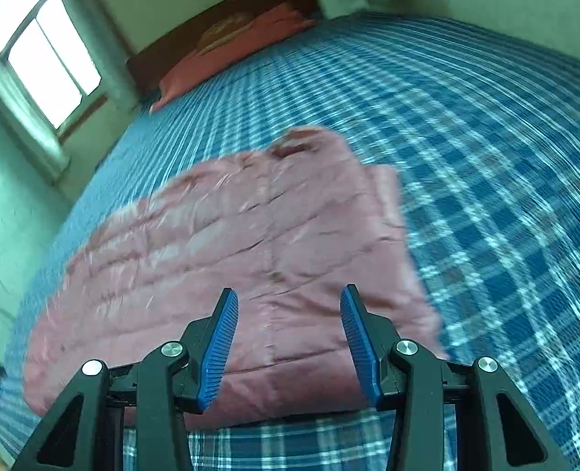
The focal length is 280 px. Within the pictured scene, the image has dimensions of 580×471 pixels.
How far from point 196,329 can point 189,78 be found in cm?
144.3

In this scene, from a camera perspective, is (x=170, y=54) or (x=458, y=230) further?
(x=170, y=54)

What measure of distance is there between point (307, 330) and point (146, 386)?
10.9 centimetres

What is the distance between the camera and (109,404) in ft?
0.185

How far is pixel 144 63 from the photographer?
1.349 m

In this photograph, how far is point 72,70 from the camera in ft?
4.262

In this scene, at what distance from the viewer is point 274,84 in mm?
589

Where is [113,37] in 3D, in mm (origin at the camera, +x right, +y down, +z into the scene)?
(-1130, -1239, 1168)

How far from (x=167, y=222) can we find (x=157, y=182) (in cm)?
26.8

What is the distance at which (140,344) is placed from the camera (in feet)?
0.646

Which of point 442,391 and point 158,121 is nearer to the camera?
point 442,391

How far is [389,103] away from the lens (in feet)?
1.107

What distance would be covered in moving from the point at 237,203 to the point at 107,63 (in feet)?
5.638

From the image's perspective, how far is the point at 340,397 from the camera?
0.127 metres

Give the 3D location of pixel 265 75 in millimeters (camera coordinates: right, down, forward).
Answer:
(-72, -463, 712)

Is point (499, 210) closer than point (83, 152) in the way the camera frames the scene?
Yes

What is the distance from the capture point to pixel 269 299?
0.180 meters

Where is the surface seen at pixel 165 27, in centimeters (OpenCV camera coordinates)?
(-79.8, -130.3, 127.3)

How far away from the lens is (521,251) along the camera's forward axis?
0.146 metres

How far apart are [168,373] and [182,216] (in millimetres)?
246

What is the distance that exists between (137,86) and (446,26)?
174.2cm

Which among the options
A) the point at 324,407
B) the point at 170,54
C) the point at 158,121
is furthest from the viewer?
the point at 170,54

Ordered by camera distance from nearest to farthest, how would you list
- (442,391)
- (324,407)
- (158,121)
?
(442,391) < (324,407) < (158,121)
